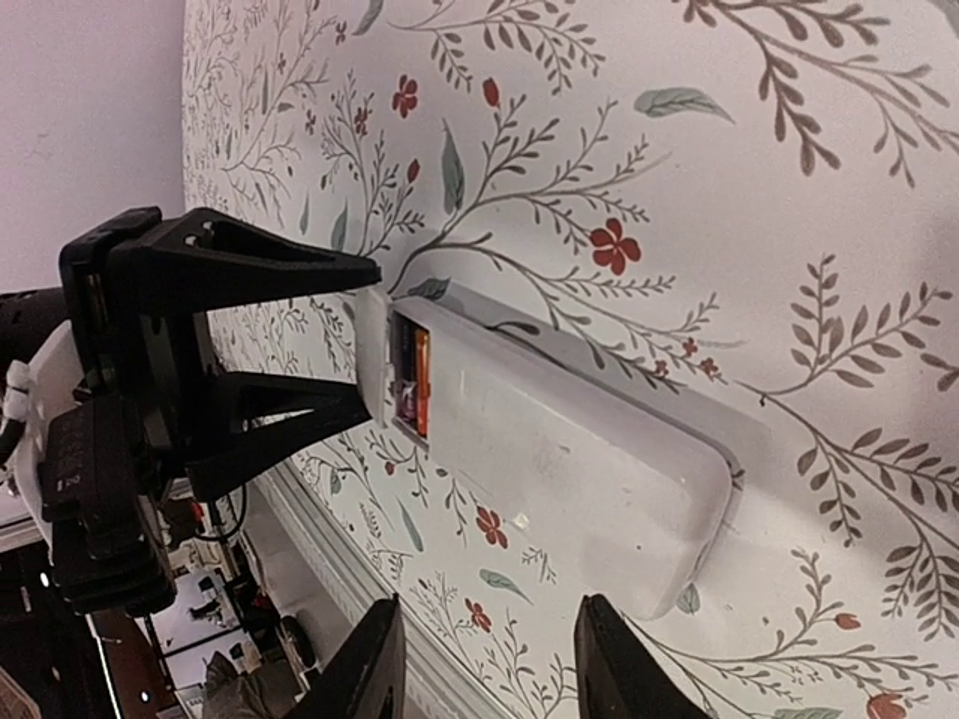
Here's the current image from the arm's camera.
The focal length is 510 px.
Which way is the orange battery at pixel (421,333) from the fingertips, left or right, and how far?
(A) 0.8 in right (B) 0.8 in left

B

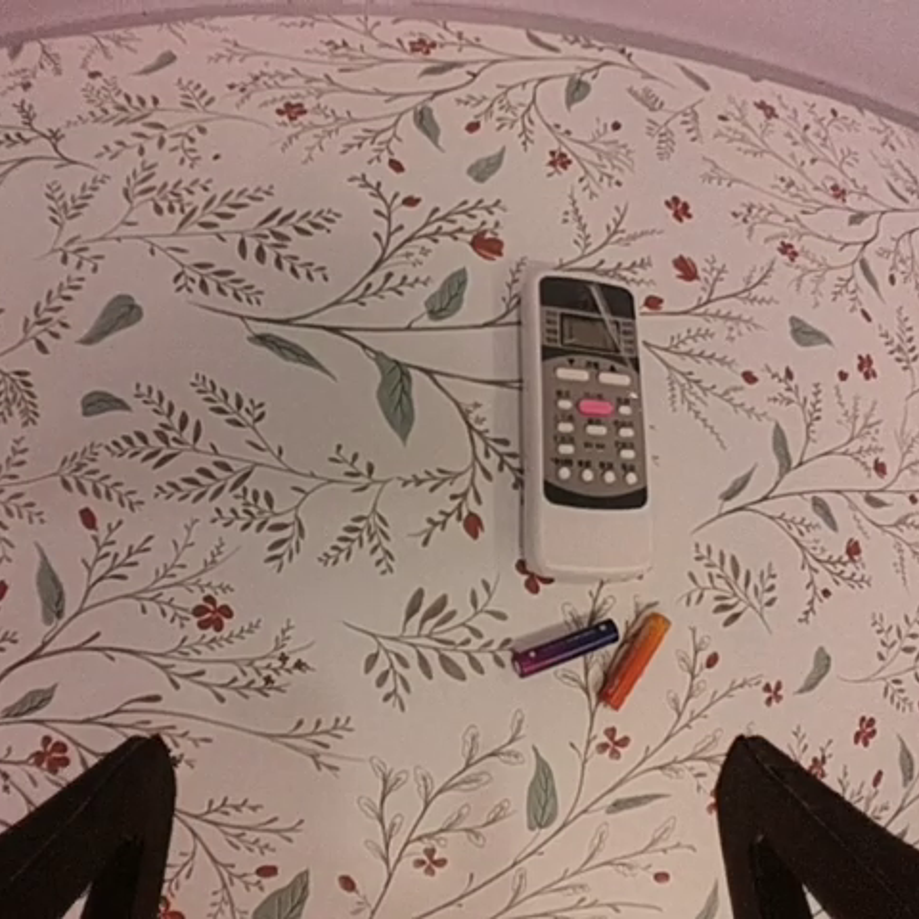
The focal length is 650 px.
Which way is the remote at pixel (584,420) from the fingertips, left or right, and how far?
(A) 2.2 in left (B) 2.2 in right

B

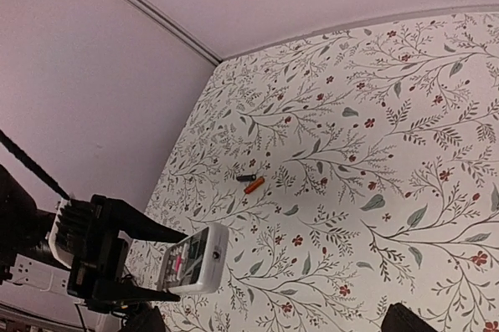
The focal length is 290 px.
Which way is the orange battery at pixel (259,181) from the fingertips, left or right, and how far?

0.6 in left.

